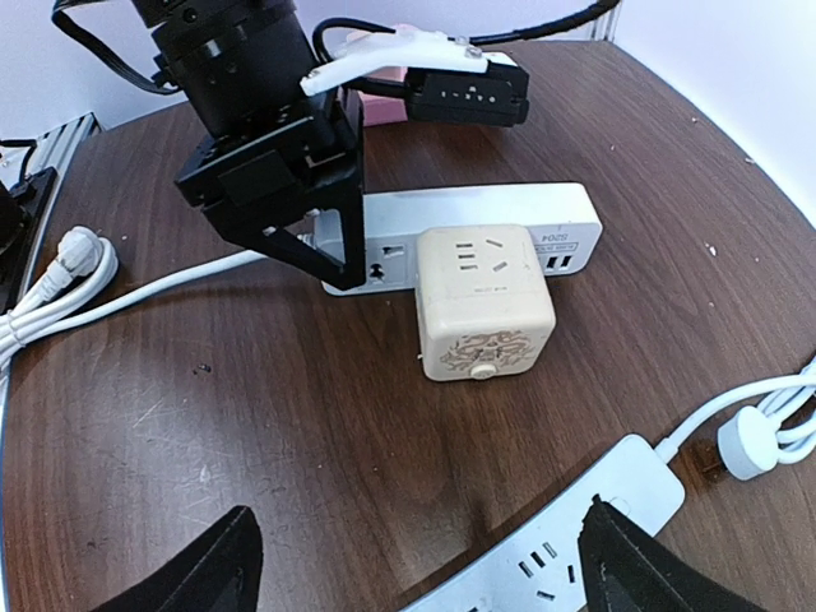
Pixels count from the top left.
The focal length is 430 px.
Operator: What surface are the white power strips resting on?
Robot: a dark brown wooden tabletop
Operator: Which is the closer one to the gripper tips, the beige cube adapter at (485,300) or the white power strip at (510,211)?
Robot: beige cube adapter
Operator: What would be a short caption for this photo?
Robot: Robot arm over power strips on a table
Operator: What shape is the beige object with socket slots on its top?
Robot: a cube with rounded edges
